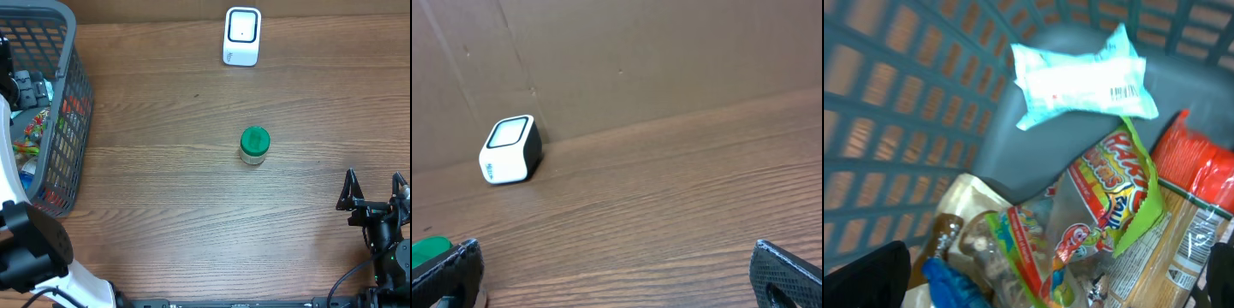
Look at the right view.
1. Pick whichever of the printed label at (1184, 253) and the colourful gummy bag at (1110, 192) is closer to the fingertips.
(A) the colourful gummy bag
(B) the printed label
A
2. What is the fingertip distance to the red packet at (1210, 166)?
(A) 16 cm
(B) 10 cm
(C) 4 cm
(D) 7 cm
A
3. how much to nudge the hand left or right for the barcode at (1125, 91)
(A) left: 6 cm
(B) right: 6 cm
B
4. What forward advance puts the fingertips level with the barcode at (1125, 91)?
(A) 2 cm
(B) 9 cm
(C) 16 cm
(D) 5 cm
C
